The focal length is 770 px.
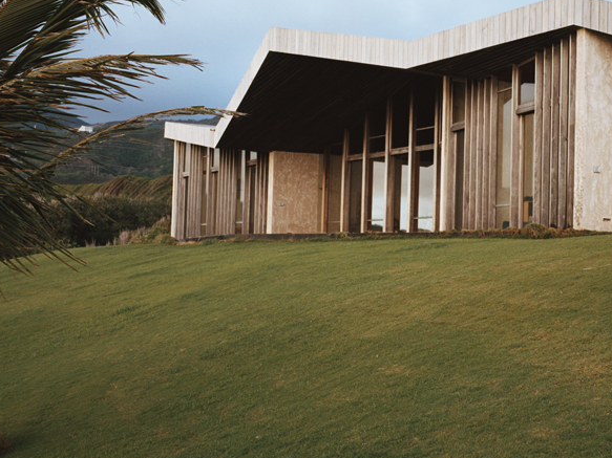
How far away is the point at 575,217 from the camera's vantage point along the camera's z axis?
12995 millimetres

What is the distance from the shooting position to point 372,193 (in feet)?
70.6

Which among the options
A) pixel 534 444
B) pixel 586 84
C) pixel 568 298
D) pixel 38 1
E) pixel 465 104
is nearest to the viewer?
pixel 534 444

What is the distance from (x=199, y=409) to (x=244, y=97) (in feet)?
46.1

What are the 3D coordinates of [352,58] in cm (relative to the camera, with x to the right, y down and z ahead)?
(103, -376, 1684)

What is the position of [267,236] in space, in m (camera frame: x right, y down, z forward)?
(-0.94, 0.18, 20.32)

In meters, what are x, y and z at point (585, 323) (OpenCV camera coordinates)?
(2.51, 0.86, 6.69)

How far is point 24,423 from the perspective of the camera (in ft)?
24.5

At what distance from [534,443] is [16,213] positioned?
158 inches

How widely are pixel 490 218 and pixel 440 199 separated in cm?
230

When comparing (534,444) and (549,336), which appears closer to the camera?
(534,444)

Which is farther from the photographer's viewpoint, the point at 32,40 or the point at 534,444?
the point at 32,40

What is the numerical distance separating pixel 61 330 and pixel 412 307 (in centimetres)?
550

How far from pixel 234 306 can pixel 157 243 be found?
16105 mm

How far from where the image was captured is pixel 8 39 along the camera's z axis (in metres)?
5.97

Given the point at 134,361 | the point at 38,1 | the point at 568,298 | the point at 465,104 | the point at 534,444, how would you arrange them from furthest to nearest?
the point at 465,104 > the point at 134,361 > the point at 568,298 > the point at 38,1 > the point at 534,444

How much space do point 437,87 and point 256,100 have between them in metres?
4.82

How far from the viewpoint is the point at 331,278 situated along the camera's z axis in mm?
11036

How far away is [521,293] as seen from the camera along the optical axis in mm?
8088

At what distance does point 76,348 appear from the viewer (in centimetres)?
1026

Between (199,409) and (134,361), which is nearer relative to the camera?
(199,409)

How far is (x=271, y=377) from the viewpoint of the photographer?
7.16 meters

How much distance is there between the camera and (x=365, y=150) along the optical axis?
21529mm
